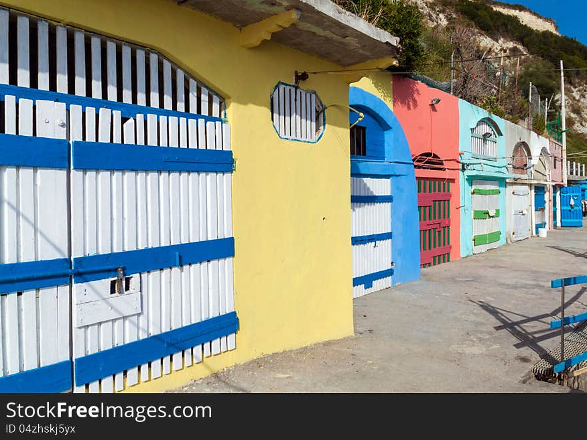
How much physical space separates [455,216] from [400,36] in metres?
5.57

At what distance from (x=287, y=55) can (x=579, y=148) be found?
48299 mm

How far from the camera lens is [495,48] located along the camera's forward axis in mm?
49720

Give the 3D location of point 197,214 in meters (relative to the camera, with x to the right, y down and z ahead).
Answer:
(-0.95, -0.05, 4.63)

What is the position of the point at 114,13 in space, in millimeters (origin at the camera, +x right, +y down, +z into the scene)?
(-1479, -1709, 3896)

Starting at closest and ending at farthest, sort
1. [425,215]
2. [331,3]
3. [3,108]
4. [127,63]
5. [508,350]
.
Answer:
[3,108] → [127,63] → [331,3] → [508,350] → [425,215]

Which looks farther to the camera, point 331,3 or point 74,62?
point 331,3

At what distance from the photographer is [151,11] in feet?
13.7

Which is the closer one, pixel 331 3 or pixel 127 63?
pixel 127 63

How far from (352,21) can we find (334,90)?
4.36 feet

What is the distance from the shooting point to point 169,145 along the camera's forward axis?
4352 mm

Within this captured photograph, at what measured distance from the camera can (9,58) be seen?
3.41 metres

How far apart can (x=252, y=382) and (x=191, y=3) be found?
372cm

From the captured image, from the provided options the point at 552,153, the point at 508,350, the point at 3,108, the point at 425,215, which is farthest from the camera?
the point at 552,153

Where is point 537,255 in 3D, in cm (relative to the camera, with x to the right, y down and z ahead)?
(761, 111, 1470)

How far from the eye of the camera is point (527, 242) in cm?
1830

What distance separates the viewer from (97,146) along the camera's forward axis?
148 inches

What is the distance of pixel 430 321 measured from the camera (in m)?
7.46

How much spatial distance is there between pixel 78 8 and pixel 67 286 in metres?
2.15

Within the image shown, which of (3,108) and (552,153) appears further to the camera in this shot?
(552,153)

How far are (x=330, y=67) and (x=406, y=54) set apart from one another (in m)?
5.50

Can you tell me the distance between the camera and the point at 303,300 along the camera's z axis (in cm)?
591

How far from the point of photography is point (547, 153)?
2330cm
